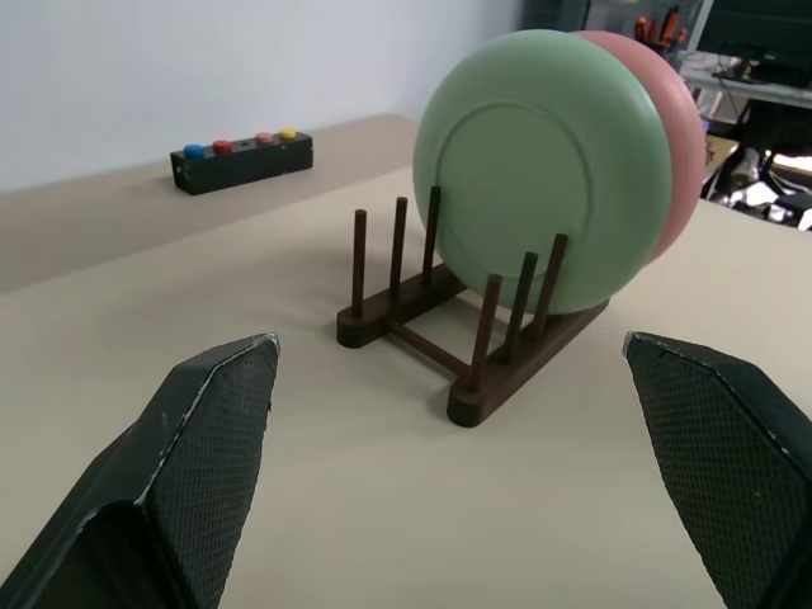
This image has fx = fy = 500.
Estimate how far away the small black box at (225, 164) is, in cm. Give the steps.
Physical size: about 17.2 cm
Edge pixels: (173, 173), (312, 151)
Size in pixels = sqrt((312 - 173)^2 + (173 - 151)^2) = 141 px
Distance from the camera = focal length * physical size / size in pixels = 500 * 17.2 / 141 = 61.0 cm
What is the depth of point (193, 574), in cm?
6.4
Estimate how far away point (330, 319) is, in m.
0.379
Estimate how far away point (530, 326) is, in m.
0.353
